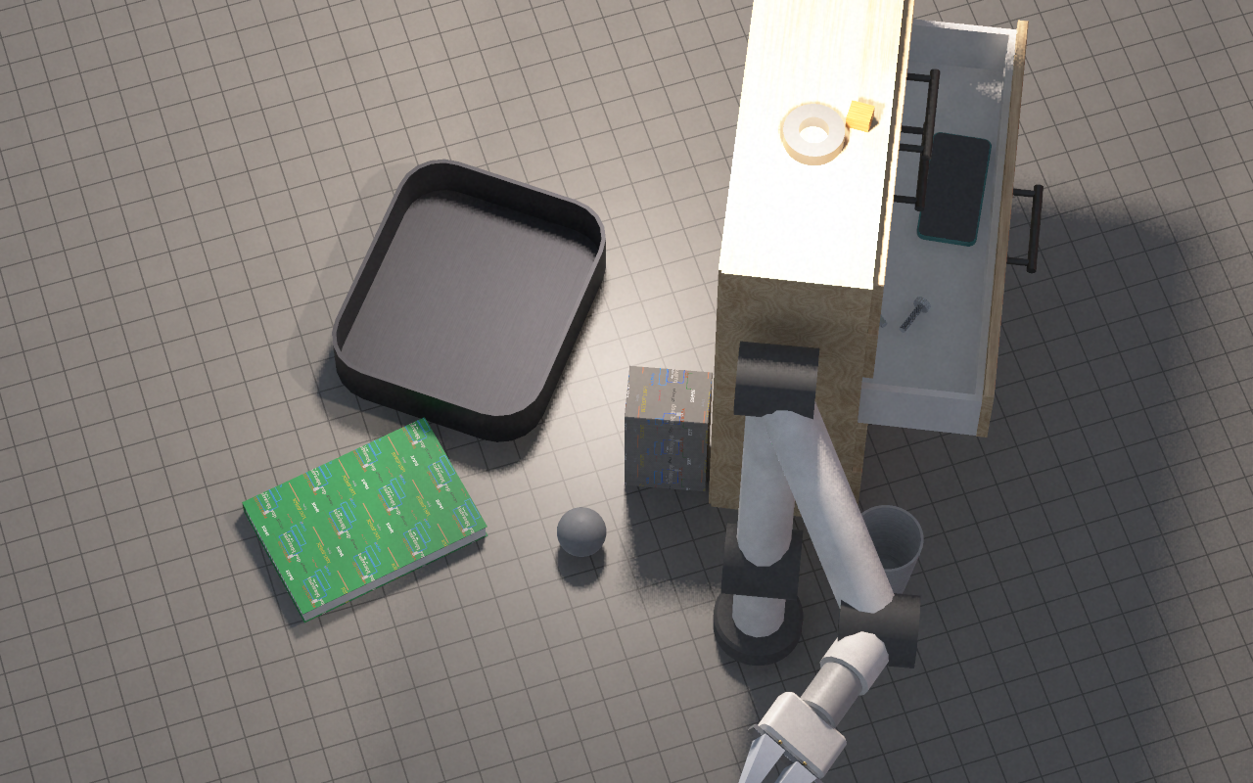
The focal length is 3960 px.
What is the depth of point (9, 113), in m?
4.81
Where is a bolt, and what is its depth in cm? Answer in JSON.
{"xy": [919, 307], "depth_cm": 441.1}
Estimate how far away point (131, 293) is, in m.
4.69
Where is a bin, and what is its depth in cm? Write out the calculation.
Pixel: (470, 299)
Edge pixels: (417, 417), (520, 182)
Span in the image = sqrt((520 - 417)^2 + (417 - 182)^2) = 257 px
Physical span ≈ 31.8 cm
Depth = focal length * physical span / span in the image = 3960 * 31.8 / 257 = 490.0 cm
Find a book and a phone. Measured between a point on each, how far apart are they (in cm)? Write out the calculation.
Book: pixel (364, 519), depth ≈ 452.5 cm
Phone: pixel (954, 189), depth ≈ 448.9 cm
Gap in the image plane ≈ 76.9 cm
Depth gap = 452.5 - 448.9 = 3.6 cm
Total distance = sqrt(gap in the image plane^2 + depth gap^2) = sqrt(76.9^2 + 3.6^2) = 77.0 cm
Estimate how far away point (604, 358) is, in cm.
465.1
